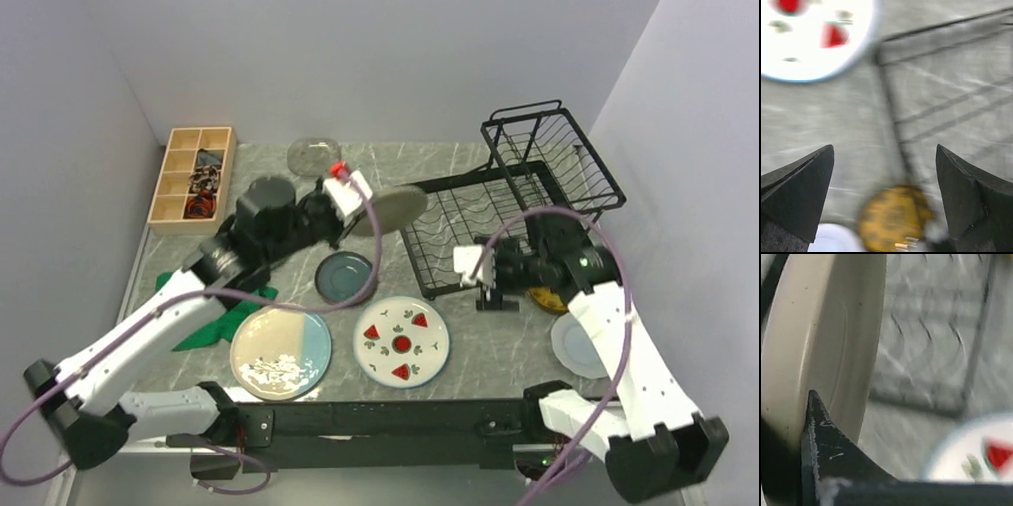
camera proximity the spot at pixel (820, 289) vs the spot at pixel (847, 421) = The spot at pixel (820, 289).
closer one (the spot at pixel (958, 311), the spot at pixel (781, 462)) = The spot at pixel (781, 462).
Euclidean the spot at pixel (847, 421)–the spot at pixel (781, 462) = 0.112 metres.
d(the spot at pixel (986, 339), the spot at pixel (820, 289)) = 0.442 metres.
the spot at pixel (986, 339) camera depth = 0.528 metres.
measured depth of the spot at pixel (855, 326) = 0.216 metres.
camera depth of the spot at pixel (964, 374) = 0.514 metres.
